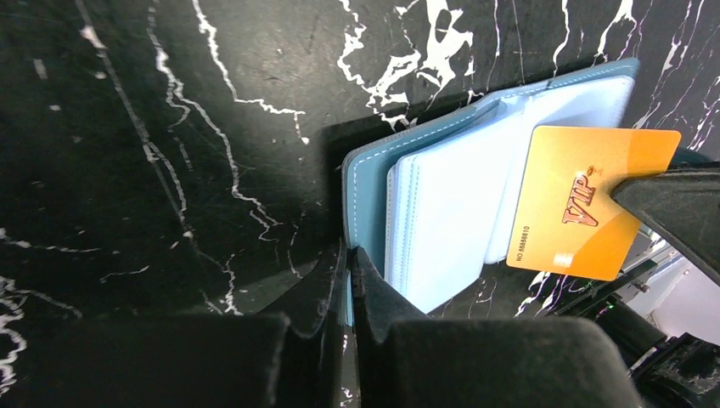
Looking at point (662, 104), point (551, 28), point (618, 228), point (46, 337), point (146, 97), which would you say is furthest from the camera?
point (662, 104)

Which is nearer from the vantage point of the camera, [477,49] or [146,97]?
[146,97]

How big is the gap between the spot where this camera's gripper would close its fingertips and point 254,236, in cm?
3.9

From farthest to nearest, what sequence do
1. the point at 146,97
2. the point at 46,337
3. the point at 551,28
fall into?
the point at 551,28 > the point at 46,337 > the point at 146,97

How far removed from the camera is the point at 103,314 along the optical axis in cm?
11.7

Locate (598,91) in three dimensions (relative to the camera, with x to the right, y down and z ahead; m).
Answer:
(0.112, -0.053, 0.166)

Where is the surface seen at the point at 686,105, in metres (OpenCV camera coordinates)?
(0.223, -0.068, 0.243)

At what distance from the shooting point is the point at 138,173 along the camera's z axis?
9.9 cm

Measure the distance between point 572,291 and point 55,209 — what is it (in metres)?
0.398

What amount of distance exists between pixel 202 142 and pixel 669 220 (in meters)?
0.189

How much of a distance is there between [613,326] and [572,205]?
301 mm

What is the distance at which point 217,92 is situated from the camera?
0.097 meters

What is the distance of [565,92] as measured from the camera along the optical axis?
6.18 inches

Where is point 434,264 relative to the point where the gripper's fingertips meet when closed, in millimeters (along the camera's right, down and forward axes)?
(38, 8, 14)

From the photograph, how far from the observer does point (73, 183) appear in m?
0.092

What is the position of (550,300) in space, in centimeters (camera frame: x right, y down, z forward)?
(18.1, 8.5, 33.4)

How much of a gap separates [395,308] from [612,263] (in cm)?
15.8

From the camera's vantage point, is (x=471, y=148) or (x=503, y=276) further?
(x=503, y=276)

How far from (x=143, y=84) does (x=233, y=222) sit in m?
0.050

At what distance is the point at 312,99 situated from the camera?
11.1 cm

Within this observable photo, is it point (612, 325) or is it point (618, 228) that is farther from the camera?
point (612, 325)

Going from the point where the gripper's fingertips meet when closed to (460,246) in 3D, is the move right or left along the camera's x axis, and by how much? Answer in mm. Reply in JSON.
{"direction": "right", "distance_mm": 52}

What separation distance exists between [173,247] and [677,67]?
0.276 metres

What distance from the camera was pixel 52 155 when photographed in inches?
3.41

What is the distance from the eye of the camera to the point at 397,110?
0.424 feet

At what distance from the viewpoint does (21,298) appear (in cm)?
10.2

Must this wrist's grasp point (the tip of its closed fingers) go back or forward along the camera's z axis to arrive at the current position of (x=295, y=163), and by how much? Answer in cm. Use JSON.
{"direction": "back", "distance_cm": 2.8}
